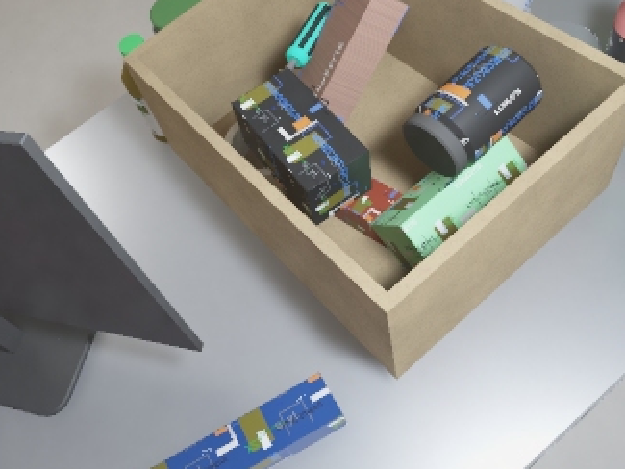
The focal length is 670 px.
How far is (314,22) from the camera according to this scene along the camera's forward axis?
0.710m

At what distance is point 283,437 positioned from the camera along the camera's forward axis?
612 millimetres

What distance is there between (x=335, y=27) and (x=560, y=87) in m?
0.222

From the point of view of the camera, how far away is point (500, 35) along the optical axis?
664mm

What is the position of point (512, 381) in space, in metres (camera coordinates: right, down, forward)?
(0.182, 0.133, 0.647)

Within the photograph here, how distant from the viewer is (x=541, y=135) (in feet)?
2.392

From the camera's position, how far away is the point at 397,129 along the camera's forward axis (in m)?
0.796

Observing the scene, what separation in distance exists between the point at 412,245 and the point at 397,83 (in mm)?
275

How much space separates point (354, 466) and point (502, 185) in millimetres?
296

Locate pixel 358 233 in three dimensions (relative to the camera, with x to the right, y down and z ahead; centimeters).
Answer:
(4.9, -0.2, 73.9)

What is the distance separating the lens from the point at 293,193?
2.052 feet

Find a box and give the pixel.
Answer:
[304, 147]

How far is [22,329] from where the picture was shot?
28.90 inches

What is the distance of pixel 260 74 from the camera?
2.764 feet

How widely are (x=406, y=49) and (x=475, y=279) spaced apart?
33.2 centimetres

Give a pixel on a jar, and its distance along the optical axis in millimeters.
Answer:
(474,110), 605 millimeters
